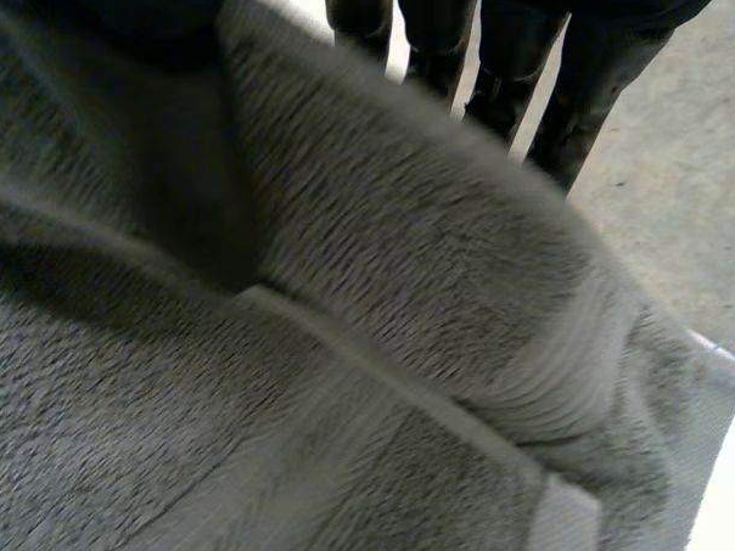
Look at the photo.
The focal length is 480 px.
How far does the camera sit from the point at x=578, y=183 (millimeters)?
600 millimeters.
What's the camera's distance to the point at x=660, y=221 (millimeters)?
526 millimeters.
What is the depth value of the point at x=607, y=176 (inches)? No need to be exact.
22 inches.
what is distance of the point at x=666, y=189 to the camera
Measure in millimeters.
522 millimeters.
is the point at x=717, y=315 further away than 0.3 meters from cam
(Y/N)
Y.
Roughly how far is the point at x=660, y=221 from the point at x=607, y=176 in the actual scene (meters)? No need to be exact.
0.08 meters.
